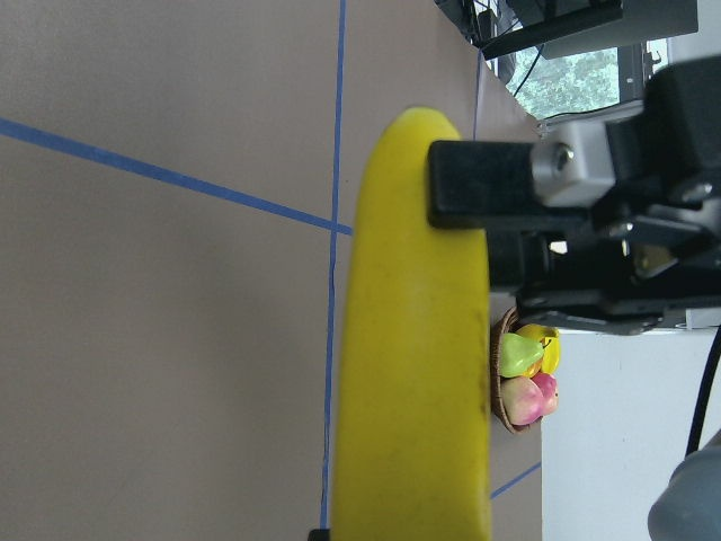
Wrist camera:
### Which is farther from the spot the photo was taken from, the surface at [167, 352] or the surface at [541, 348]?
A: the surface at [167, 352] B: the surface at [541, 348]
B: the surface at [541, 348]

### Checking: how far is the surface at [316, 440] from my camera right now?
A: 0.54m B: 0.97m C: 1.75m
A: 0.54m

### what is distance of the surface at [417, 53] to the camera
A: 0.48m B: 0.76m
B: 0.76m

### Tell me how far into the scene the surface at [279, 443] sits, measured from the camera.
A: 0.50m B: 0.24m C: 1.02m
A: 0.50m

